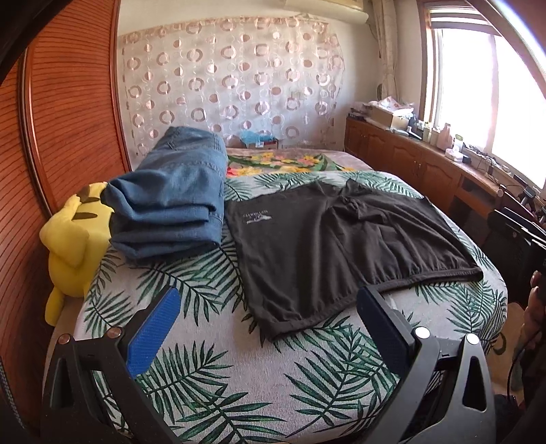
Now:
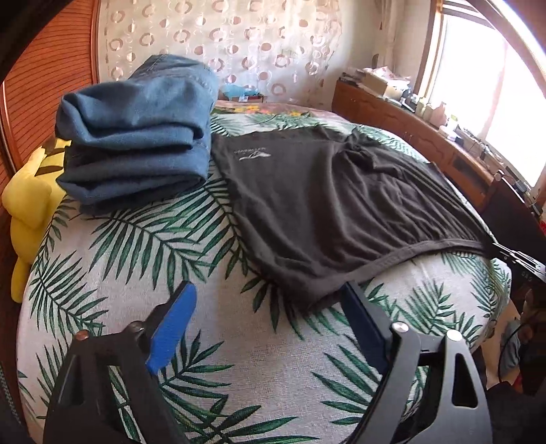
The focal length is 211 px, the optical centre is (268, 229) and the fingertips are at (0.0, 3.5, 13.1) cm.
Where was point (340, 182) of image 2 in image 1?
[324, 235]
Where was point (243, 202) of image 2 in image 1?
[245, 260]
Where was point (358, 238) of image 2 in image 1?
[332, 282]
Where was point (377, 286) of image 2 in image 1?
[344, 317]
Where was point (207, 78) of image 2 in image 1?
[216, 160]
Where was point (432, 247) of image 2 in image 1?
[403, 283]
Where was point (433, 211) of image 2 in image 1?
[412, 249]
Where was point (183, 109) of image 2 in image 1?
[199, 192]
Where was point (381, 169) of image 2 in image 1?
[365, 218]
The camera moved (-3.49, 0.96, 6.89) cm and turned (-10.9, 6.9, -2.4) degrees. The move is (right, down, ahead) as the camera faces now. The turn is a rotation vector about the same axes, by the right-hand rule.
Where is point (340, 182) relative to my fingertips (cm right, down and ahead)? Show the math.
Match in image 1: (324, 235)
Lens distortion: small
Corrected for the turn = (324, 235) rotated by (10.9, -6.9, 2.4) degrees = (298, 197)
Shift in x = 298 − 340 = -42 px
Pixels from centre = 298 − 268 = 30 px
Depth = (focal length × move right − pixels from centre × move ahead) ÷ shift = (211 × (-3.49) − 30 × 6.89) ÷ (-42) = (-736.39 − 206.7) ÷ (-42) = -943.09 ÷ (-42) = 22.5 cm
Right of the camera ≈ 8.2 cm
Down from the camera ≈ -5.4 cm
Offset = (right, down, depth) − fingertips = (8.2, -5.4, 22.5) − (0.0, 3.5, 13.1) = (8.2, -8.9, 9.4) cm
Would closing now pinch that exact spot? no
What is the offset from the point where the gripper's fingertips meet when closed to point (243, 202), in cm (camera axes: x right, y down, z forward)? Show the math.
Match in image 1: (245, 260)
Lens distortion: small
Corrected for the turn = (245, 260) rotated by (10.9, -6.9, 2.4) degrees = (219, 218)
Shift in x = 219 − 243 = -24 px
Pixels from centre = 219 − 268 = -49 px
Depth = (focal length × move right − pixels from centre × move ahead) ÷ shift = (211 × (-3.49) − (-49) × 6.89) ÷ (-24) = (-736.39 − (-337.61)) ÷ (-24) = -398.78 ÷ (-24) = 16.6 cm
Right of the camera = (x − centre x) × depth ÷ focal length = (243 − 268) × 16.6 ÷ 211 = -2.0 cm
Down from the camera = (y − centre y) × depth ÷ focal length = (202 − 229) × 16.6 ÷ 211 = -2.1 cm
Offset = (right, down, depth) − fingertips = (-2.0, -2.1, 16.6) − (0.0, 3.5, 13.1) = (-2.0, -5.6, 3.5) cm
Would closing now pinch that exact spot? no
